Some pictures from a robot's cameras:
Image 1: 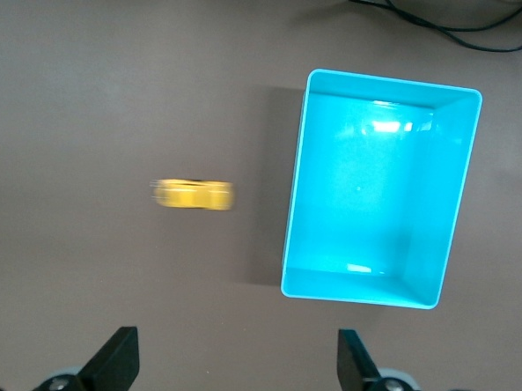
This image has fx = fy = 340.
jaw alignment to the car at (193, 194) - Left: 0.10 m and up: 0.04 m
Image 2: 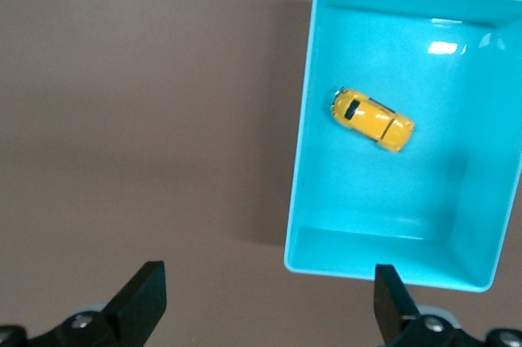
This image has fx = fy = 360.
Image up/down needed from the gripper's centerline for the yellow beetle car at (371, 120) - Up
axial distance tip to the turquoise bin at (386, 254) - 0.28 m
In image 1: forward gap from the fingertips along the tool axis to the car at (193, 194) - 0.39 m
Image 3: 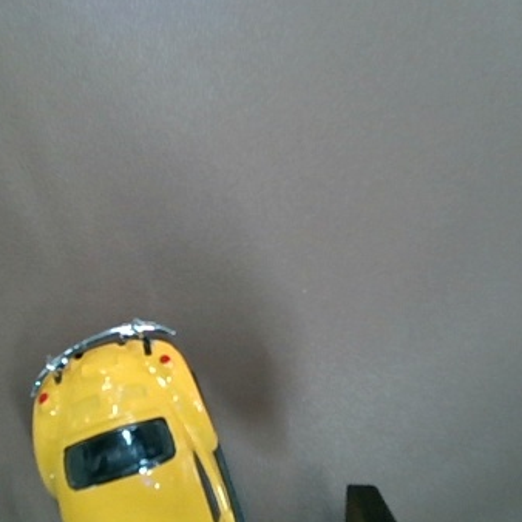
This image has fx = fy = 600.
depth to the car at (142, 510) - 0.14 m
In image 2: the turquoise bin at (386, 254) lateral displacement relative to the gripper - Right: 0.13 m
